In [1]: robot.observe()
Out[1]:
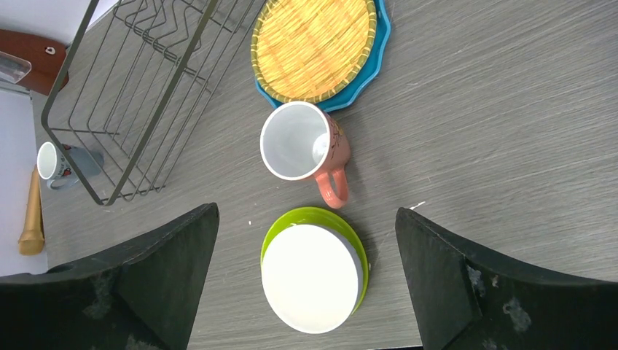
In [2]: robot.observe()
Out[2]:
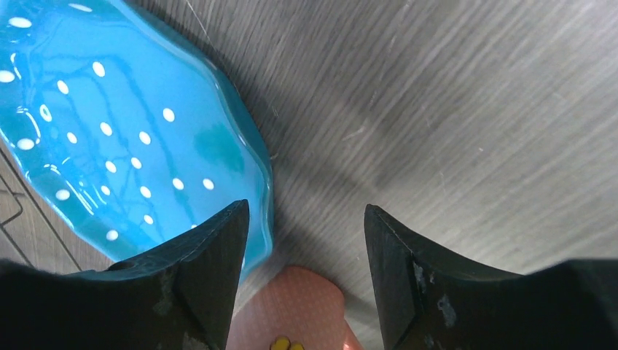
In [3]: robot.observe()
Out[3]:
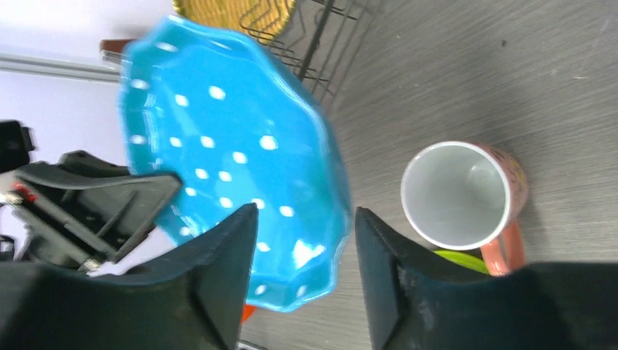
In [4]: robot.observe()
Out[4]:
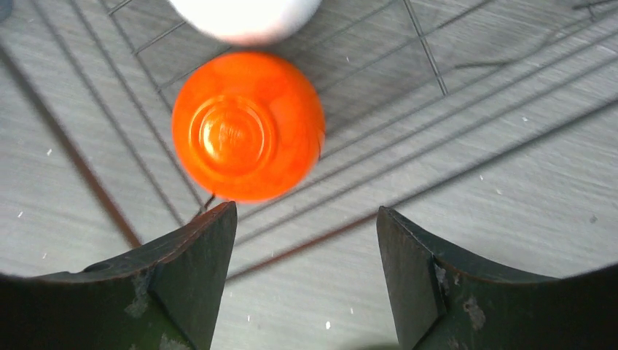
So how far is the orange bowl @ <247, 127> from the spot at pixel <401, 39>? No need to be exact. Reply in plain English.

In the real scene, the orange bowl @ <247, 127> and the spot at pixel <401, 39> are separated by 15 cm, point to point.

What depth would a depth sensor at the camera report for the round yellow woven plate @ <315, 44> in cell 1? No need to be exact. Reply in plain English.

Relative to the camera, the round yellow woven plate @ <315, 44> in cell 1 sits at a depth of 41 cm.

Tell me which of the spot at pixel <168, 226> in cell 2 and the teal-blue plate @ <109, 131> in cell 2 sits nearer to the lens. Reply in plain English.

When the spot at pixel <168, 226> in cell 2 and the teal-blue plate @ <109, 131> in cell 2 are compared by distance to the camera, the closer is the teal-blue plate @ <109, 131> in cell 2.

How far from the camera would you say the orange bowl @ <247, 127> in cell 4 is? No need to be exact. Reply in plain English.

The camera sees the orange bowl @ <247, 127> in cell 4 at a depth of 18 cm.

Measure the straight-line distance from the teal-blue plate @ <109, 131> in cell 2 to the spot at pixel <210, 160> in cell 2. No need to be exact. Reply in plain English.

Measured in 3D, the distance from the teal-blue plate @ <109, 131> in cell 2 to the spot at pixel <210, 160> in cell 2 is 7 cm.

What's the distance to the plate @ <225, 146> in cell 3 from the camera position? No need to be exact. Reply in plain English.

The plate @ <225, 146> in cell 3 lies at roughly 21 cm from the camera.

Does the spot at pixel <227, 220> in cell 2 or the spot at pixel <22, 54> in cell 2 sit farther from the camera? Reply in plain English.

Of the spot at pixel <227, 220> in cell 2 and the spot at pixel <22, 54> in cell 2, the one with the larger depth is the spot at pixel <22, 54> in cell 2.

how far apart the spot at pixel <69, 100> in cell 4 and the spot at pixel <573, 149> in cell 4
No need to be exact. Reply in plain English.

From the spot at pixel <69, 100> in cell 4 to the spot at pixel <573, 149> in cell 4 it is 43 cm.

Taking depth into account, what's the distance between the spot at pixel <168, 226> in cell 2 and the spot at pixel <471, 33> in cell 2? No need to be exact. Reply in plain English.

The 3D distance between the spot at pixel <168, 226> in cell 2 and the spot at pixel <471, 33> in cell 2 comes to 21 cm.

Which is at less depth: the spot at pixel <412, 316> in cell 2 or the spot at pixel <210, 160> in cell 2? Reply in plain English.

When the spot at pixel <412, 316> in cell 2 and the spot at pixel <210, 160> in cell 2 are compared by distance to the camera, the closer is the spot at pixel <412, 316> in cell 2.

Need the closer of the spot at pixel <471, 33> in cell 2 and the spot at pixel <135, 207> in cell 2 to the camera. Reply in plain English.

Looking at the spot at pixel <471, 33> in cell 2 and the spot at pixel <135, 207> in cell 2, the camera sits closer to the spot at pixel <471, 33> in cell 2.

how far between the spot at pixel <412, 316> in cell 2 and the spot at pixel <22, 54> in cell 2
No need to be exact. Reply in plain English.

From the spot at pixel <412, 316> in cell 2 to the spot at pixel <22, 54> in cell 2 it is 23 cm.

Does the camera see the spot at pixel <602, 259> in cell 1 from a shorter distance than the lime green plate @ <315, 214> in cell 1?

yes

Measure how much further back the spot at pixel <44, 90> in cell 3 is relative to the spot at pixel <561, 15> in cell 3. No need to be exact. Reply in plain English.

The difference in camera distance, the spot at pixel <44, 90> in cell 3 minus the spot at pixel <561, 15> in cell 3, is 50 cm.

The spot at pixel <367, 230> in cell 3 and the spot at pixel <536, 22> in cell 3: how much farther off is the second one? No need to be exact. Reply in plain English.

How much farther the spot at pixel <536, 22> in cell 3 is than the spot at pixel <367, 230> in cell 3 from the camera: 15 cm.

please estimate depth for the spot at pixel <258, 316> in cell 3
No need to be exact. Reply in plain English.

The spot at pixel <258, 316> in cell 3 has a depth from the camera of 65 cm.

